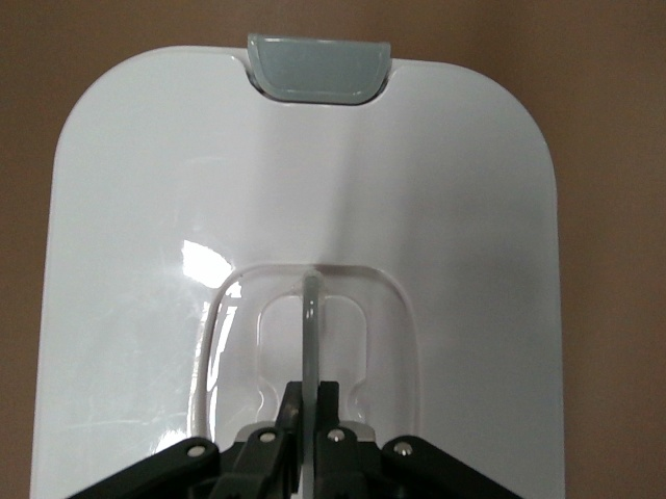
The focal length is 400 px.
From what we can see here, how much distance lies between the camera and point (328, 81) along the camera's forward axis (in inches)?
7.74

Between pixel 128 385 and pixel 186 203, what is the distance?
0.089 m

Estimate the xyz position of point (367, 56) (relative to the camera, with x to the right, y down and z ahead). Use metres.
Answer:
(0.015, -0.096, 0.195)

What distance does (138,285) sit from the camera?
19.0 centimetres

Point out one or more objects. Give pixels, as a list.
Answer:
- clear recessed handle (310, 343)

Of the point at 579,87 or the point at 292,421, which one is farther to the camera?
the point at 579,87

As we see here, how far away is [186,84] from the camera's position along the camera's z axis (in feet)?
0.655

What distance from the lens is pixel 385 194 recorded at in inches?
8.05

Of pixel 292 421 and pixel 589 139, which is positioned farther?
pixel 589 139

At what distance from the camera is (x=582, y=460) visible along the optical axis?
343mm

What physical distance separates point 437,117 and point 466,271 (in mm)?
80

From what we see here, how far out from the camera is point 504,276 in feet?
0.672

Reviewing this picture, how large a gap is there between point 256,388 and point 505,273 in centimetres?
13.6

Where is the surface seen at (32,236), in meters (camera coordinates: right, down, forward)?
(-0.232, -0.013, 0.305)

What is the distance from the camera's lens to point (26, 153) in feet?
1.009

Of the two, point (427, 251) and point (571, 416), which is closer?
point (427, 251)

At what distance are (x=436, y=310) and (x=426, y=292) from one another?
10 millimetres

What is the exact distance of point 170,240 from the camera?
0.196 metres
